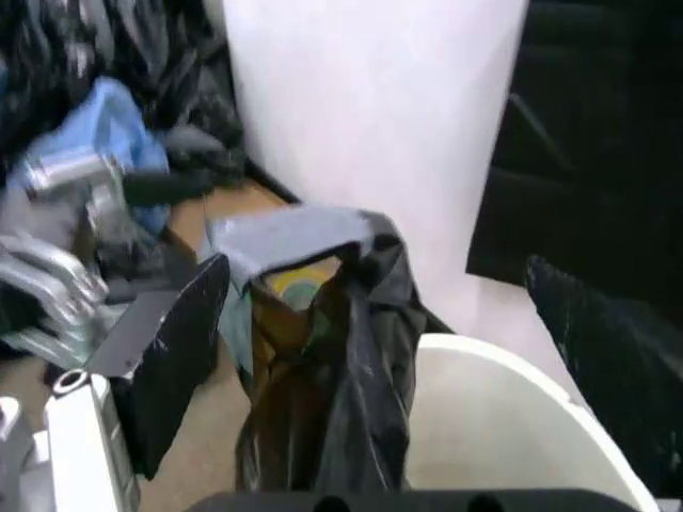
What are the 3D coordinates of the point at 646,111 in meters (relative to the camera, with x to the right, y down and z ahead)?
(0.243, -0.086, 0.270)

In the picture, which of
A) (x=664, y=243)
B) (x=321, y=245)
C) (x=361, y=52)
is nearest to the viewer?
(x=321, y=245)

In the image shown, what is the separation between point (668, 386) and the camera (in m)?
0.071

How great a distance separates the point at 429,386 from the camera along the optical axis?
0.317 meters

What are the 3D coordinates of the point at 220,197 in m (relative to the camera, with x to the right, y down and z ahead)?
(-0.258, -0.098, 0.754)

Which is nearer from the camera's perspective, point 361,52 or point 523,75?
point 523,75

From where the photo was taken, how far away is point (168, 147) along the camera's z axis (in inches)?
28.07

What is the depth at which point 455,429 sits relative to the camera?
32.9cm

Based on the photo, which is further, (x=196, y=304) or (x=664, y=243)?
(x=664, y=243)

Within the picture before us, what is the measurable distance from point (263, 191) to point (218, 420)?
0.377 m

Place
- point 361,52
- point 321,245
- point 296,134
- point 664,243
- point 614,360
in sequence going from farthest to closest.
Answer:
point 296,134
point 361,52
point 664,243
point 321,245
point 614,360

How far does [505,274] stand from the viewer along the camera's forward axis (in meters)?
0.419

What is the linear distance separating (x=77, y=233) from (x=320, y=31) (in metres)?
0.450

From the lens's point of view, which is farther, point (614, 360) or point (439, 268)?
point (439, 268)

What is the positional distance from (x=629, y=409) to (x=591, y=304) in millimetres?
20

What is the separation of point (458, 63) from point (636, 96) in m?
0.185

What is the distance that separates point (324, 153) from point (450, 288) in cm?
29.1

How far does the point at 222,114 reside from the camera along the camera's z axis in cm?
74.8

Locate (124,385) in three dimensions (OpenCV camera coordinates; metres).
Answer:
(-0.043, 0.020, 0.070)

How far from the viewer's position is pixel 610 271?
0.340 metres

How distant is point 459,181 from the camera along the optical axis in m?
0.467

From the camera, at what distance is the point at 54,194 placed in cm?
19.5

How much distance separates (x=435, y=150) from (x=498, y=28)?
137mm
